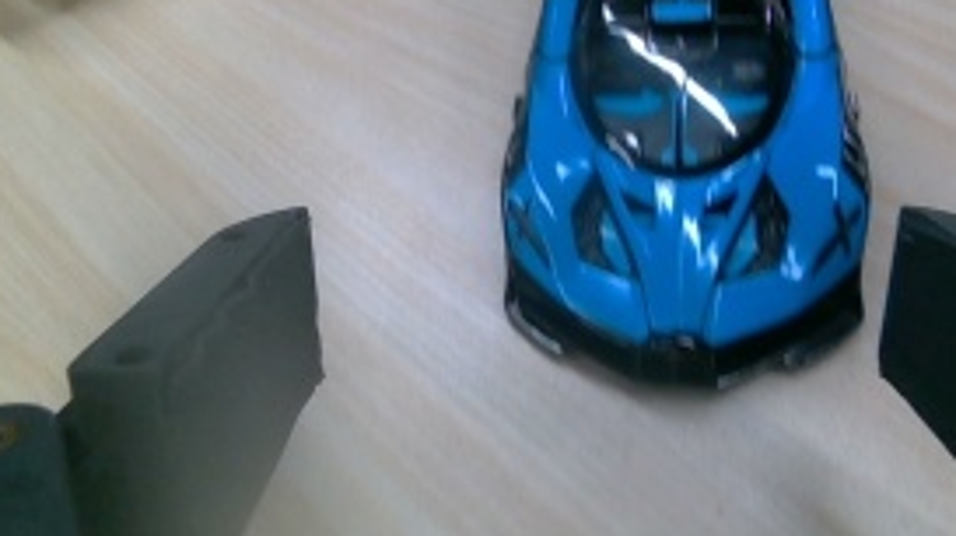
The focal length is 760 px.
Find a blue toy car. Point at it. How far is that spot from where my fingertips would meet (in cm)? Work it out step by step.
Where the fingertips would meet: pixel (595, 246), depth: about 11.2 cm
Blue toy car: pixel (688, 117), depth: about 14.2 cm
Ahead = object depth - fingertip depth = 14.2 - 11.2 = 3.0 cm
Right of the fingertips: about 2.0 cm
Down from the fingertips: about -2.2 cm
Total distance = sqrt(ahead^2 + right^2 + down^2) = sqrt(3.0^2 + 2.0^2 + (-2.2)^2) = 4.2 cm
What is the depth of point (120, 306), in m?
0.167
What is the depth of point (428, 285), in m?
0.159
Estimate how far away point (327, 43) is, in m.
0.209
